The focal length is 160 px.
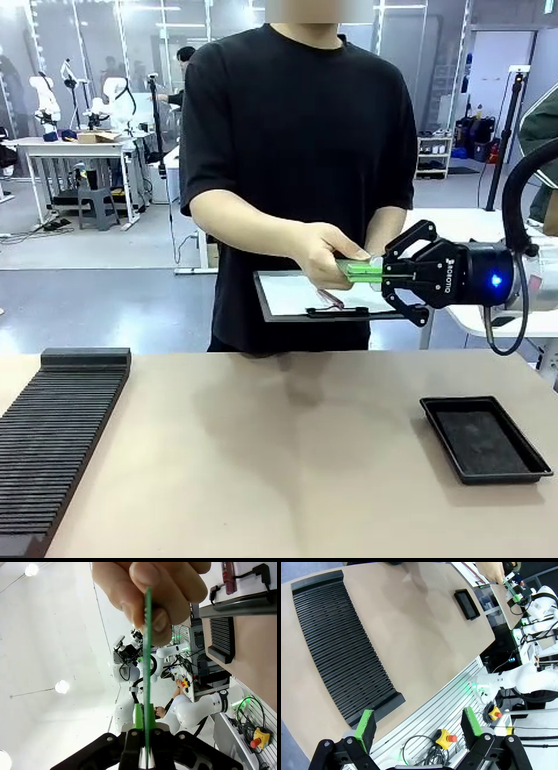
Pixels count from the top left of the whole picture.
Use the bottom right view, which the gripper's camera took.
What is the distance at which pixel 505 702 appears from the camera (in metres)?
2.755

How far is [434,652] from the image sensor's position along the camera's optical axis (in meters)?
0.638

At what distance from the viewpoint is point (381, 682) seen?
457 millimetres

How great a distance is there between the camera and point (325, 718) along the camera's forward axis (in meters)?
0.355

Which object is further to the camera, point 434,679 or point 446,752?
point 446,752

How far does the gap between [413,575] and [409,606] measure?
19.2 cm

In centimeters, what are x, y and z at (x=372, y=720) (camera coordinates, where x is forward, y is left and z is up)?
(13.2, 4.2, -4.6)

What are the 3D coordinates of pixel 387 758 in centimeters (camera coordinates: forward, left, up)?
(58.0, 13.6, -38.1)

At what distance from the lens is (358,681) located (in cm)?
41.7

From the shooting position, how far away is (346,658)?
40.8cm

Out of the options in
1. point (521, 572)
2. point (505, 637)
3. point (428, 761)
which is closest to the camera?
point (428, 761)

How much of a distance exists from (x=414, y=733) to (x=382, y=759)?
0.641 feet

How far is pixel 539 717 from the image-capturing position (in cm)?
233.3

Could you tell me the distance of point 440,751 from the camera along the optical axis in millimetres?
707

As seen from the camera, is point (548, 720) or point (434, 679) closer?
point (434, 679)

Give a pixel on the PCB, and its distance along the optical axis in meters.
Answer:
(510, 588), 0.522 meters

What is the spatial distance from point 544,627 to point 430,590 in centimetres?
157.4

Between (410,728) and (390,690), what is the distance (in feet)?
0.990
